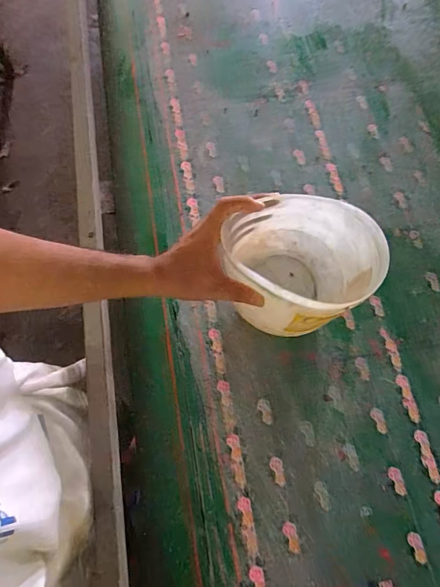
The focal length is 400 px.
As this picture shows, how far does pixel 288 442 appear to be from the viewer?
53.7 cm

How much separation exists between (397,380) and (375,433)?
0.082 m

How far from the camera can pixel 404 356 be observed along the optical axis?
582 mm

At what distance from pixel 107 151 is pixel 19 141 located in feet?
5.049

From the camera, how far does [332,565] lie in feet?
1.598

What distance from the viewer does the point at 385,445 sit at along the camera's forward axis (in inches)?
21.25

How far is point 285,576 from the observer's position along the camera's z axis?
482mm

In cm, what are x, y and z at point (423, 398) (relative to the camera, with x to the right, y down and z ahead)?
(28.4, 14.7, 56.0)

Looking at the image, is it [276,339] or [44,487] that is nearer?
[44,487]

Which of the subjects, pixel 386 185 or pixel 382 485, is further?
pixel 386 185

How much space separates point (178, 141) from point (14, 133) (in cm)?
163.5

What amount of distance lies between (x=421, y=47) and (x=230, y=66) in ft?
1.293

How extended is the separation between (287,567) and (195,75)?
0.821 metres

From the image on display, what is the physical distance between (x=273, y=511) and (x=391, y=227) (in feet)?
1.538

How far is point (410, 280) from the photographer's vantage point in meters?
0.630

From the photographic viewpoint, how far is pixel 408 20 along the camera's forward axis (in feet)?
2.779

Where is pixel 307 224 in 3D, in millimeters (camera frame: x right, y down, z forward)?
(121, -95, 553)

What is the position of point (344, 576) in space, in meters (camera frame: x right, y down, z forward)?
(0.150, 0.341, 0.483)

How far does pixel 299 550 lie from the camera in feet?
1.612

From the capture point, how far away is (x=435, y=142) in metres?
0.741

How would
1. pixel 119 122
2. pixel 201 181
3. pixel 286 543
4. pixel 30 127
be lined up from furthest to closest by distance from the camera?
1. pixel 30 127
2. pixel 119 122
3. pixel 201 181
4. pixel 286 543

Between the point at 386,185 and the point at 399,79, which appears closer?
the point at 386,185

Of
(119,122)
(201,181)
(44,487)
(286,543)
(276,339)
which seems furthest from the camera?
(119,122)
